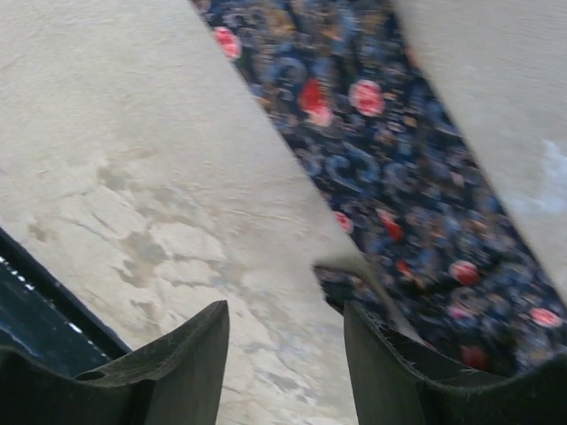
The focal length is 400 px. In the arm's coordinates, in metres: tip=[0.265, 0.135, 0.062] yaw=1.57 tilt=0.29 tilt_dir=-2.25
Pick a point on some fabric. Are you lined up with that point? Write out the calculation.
Fabric: at (312, 43)
Going straight down, the gripper lands at: (310, 229)
Gap right in the image: about -0.001 m
Gap up in the image: about 0.085 m
Image right, in the arm's axes = (cos(yaw), sin(yaw)) = (cos(1.57), sin(1.57)) = (0.001, 1.000)
Image up, in the arm's axes = (-sin(yaw), cos(yaw)) = (-1.000, 0.001)
Move = gap right * image right + gap up * image up = -0.001 * (0.001, 1.000) + 0.085 * (-1.000, 0.001) = (-0.085, -0.001) m
Goal = tip + move = (0.265, 0.135) + (-0.085, -0.001) = (0.180, 0.134) m
Length of the move = sqrt((-0.085)^2 + (-0.001)^2) = 0.085 m
Lined up (within 0.02 m)? 0.085 >= 0.02, so no
